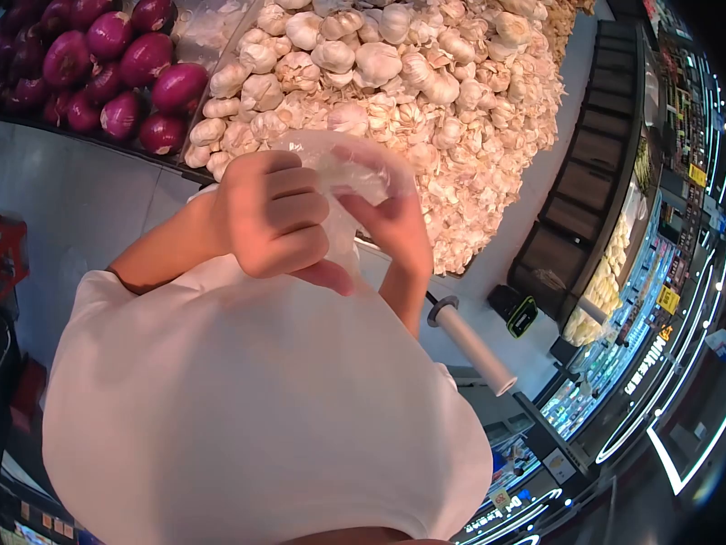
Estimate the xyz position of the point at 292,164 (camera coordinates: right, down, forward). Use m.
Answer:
(-0.047, -0.073, 0.174)

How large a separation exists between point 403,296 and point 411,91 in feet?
1.000

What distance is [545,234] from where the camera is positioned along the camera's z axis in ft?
7.523

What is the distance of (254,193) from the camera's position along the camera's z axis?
0.512 feet

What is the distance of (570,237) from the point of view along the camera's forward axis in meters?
2.051

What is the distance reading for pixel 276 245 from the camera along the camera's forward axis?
0.162 m

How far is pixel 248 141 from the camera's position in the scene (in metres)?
0.363

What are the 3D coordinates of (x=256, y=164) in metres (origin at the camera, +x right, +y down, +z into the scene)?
(-0.066, -0.069, 0.159)

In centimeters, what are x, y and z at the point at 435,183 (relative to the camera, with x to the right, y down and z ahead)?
(13.9, -16.6, 49.8)

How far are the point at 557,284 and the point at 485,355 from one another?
6.602 feet

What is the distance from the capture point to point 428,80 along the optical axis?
301mm

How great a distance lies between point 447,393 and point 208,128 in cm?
46.6

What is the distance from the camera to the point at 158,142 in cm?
31.0

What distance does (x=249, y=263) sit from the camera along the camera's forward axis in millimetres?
161

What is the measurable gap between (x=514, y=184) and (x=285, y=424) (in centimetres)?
73.6

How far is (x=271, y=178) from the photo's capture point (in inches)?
6.39

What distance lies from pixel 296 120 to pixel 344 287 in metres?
0.304
